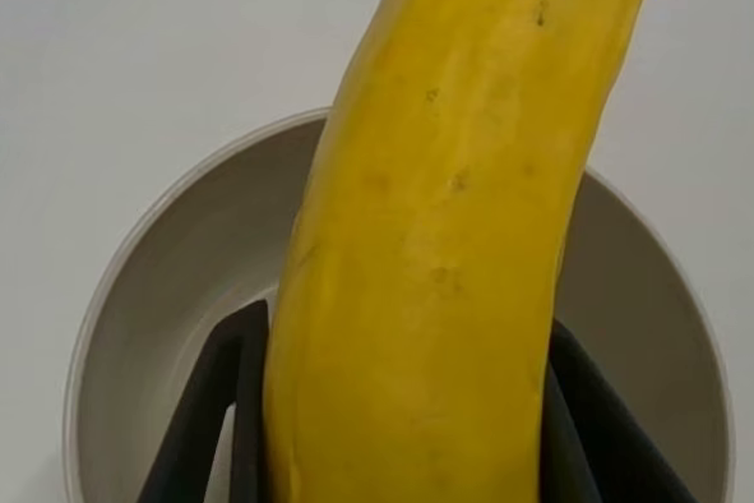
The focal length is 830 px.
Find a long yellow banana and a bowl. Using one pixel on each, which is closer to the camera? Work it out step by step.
Long yellow banana: pixel (413, 315), depth ~ 8.1 cm
Bowl: pixel (203, 248), depth ~ 17.3 cm
Compare the depths: 8.1 < 17.3
Closer to the camera: long yellow banana
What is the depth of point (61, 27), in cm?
20.3
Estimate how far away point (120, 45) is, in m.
0.20
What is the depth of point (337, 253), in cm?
8.4
